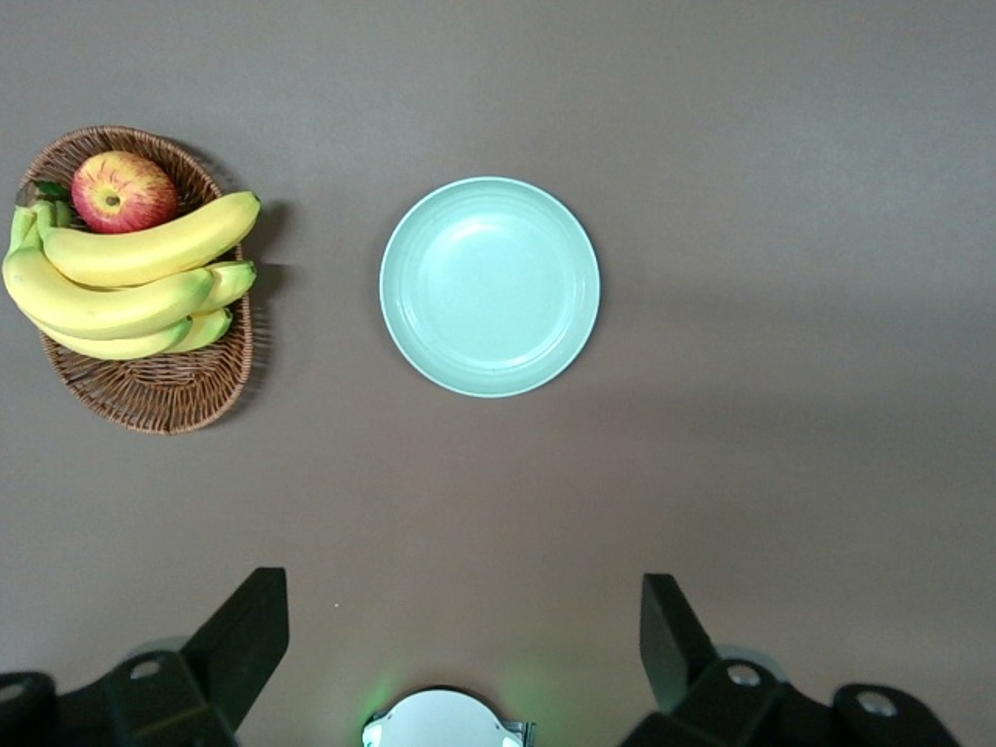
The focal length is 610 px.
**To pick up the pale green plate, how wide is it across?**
0.198 metres

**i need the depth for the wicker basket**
0.595 metres

